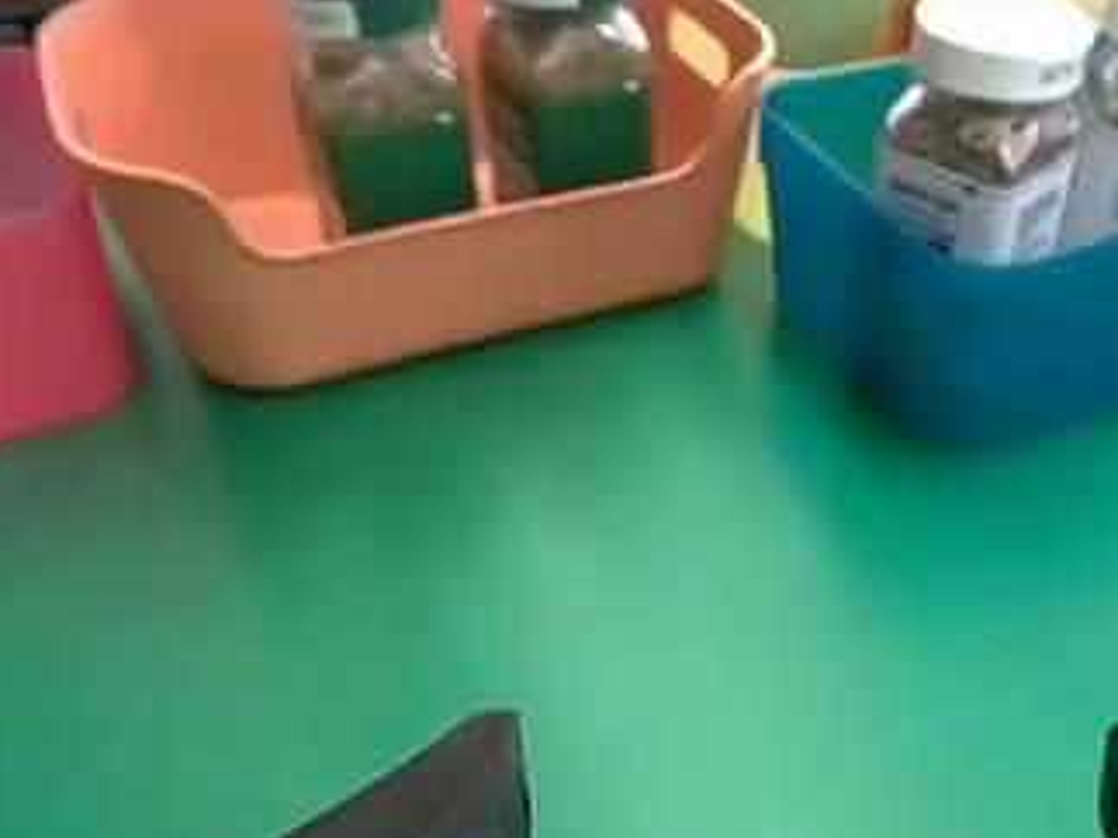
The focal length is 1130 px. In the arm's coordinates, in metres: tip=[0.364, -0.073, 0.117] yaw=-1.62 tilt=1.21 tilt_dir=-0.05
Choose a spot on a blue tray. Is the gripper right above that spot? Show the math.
Blue tray: pixel (995, 354)
Where the gripper would land: below the image
Error right in the image ≈ 0.062 m
Error up in the image ≈ 0.195 m
Image right, in the arm's axes = (cos(yaw), sin(yaw)) = (cos(-1.62), sin(-1.62)) = (-0.049, -0.999)
Image up, in the arm's axes = (-sin(yaw), cos(yaw)) = (0.999, -0.049)
Move = error right * image right + error up * image up = 0.062 * (-0.049, -0.999) + 0.195 * (0.999, -0.049) = (0.192, -0.071) m
New position = tip + move = (0.364, -0.073) + (0.192, -0.071) = (0.556, -0.144) m
Length of the move = sqrt(0.192^2 + (-0.071)^2) = 0.205 m
Lined up (within 0.02 m)? 0.205 >= 0.02, so no
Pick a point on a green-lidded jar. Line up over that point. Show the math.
Green-lidded jar: pixel (562, 32)
Where the gripper would land: below the image
Error right in the image ≈ -0.056 m
Error up in the image ≈ 0.264 m
Image right, in the arm's axes = (cos(yaw), sin(yaw)) = (cos(-1.62), sin(-1.62)) = (-0.049, -0.999)
Image up, in the arm's axes = (-sin(yaw), cos(yaw)) = (0.999, -0.049)
Move = error right * image right + error up * image up = -0.056 * (-0.049, -0.999) + 0.264 * (0.999, -0.049) = (0.266, 0.043) m
New position = tip + move = (0.364, -0.073) + (0.266, 0.043) = (0.630, -0.030) m
Length of the move = sqrt(0.266^2 + 0.043^2) = 0.269 m
Lined up to begin with (within 0.02 m)? 0.269 >= 0.02, so no
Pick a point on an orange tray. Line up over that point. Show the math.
Orange tray: pixel (295, 306)
Where the gripper would land: below the image
Error right in the image ≈ -0.130 m
Error up in the image ≈ 0.215 m
Image right, in the arm's axes = (cos(yaw), sin(yaw)) = (cos(-1.62), sin(-1.62)) = (-0.049, -0.999)
Image up, in the arm's axes = (-sin(yaw), cos(yaw)) = (0.999, -0.049)
Move = error right * image right + error up * image up = -0.130 * (-0.049, -0.999) + 0.215 * (0.999, -0.049) = (0.221, 0.119) m
New position = tip + move = (0.364, -0.073) + (0.221, 0.119) = (0.585, 0.046) m
Length of the move = sqrt(0.221^2 + 0.119^2) = 0.251 m
Lined up to begin with (within 0.02 m)? 0.251 >= 0.02, so no
